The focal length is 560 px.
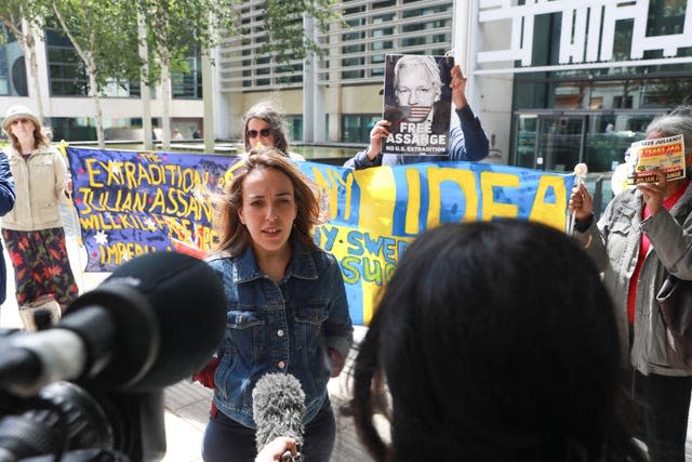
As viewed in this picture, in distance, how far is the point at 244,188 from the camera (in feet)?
6.93

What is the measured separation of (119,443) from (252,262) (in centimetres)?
125

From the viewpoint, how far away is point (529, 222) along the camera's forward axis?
2.76ft

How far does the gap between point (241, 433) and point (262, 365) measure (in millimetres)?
255

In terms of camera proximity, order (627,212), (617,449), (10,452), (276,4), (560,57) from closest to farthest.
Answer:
(10,452) → (617,449) → (627,212) → (560,57) → (276,4)

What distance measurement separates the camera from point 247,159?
2133 mm

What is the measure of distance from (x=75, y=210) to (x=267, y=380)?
13.1 feet

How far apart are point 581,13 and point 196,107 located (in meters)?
37.0

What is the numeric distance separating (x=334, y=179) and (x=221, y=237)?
6.44ft

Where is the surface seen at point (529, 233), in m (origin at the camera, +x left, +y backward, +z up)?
(-0.26, -0.80, 0.00)

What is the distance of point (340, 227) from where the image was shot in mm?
4117

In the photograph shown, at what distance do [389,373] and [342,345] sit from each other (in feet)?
4.31

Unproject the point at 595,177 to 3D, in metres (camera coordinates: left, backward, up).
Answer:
(-3.83, -8.64, 0.81)

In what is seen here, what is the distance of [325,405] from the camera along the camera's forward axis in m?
2.08

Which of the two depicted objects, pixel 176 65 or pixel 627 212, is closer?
pixel 627 212

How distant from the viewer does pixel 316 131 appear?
29969 millimetres

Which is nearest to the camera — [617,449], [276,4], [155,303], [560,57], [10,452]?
[10,452]

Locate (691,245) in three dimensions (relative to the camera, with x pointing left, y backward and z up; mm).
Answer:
(-1360, -2217, -55)

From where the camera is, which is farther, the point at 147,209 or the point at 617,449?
the point at 147,209

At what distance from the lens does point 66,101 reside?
3588 centimetres

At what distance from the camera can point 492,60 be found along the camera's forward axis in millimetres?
10227

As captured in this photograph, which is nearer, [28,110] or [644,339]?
[644,339]

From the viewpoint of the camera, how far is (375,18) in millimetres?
25578
